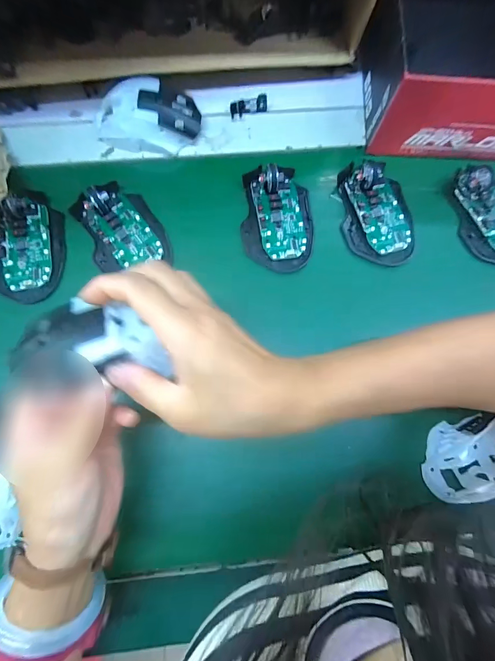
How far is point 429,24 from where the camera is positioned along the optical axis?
1.262ft

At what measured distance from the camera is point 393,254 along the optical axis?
33.4 cm

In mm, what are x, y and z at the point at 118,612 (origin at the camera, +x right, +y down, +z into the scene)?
(-103, 224, 258)

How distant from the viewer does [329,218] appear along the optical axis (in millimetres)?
347

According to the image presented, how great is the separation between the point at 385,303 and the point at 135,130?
0.316 meters

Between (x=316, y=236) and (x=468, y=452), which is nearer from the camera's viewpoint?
(x=468, y=452)

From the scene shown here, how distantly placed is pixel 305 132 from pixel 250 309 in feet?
0.723

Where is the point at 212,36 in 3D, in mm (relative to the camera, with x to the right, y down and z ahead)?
(-39, -322, 356)

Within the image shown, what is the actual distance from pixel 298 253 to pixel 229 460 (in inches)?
8.40

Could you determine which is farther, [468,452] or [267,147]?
[267,147]

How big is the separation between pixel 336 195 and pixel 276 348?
17.9 centimetres

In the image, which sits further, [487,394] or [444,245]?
[444,245]

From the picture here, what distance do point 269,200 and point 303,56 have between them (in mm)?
184

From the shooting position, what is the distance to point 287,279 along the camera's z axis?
0.338 meters

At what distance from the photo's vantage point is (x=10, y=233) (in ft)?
1.063

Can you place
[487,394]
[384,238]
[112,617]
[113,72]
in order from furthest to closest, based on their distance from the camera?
[113,72] → [384,238] → [112,617] → [487,394]

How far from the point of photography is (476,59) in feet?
1.282

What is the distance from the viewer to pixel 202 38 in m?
0.357

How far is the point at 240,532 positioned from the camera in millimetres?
288

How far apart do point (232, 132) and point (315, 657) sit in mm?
444

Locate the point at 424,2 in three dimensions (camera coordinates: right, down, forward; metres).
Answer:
(0.205, -0.380, 0.375)

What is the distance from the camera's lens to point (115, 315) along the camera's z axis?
8.06 inches

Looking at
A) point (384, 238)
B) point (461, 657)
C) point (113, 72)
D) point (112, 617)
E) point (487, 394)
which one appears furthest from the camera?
point (113, 72)
